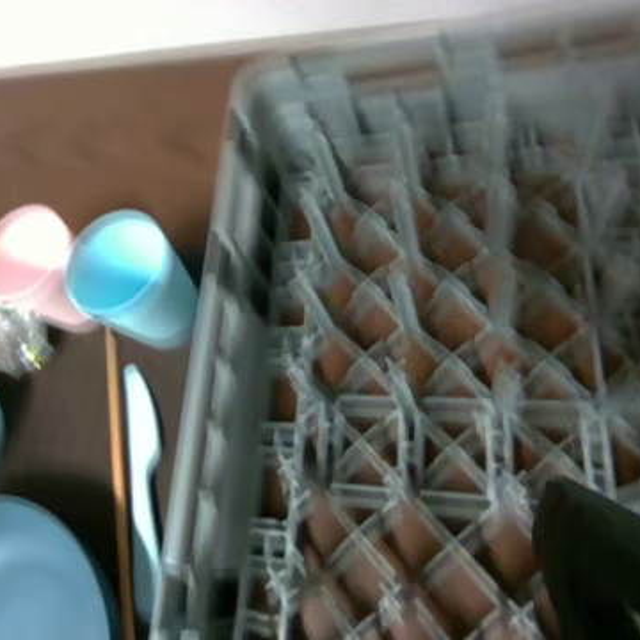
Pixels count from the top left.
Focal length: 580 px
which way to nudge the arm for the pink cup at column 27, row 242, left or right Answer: left
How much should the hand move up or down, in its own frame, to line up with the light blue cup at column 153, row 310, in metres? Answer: 0.09m down
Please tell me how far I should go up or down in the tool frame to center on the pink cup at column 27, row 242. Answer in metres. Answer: 0.06m down
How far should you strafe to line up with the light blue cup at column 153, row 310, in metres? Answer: 0.06m to the left
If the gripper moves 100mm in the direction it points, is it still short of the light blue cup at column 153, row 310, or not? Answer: yes
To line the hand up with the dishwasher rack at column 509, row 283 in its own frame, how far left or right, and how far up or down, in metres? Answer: 0.17m to the right and 0.06m down
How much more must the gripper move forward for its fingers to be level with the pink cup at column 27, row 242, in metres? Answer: 0.35m
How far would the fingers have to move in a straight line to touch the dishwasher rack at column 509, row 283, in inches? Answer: 13in
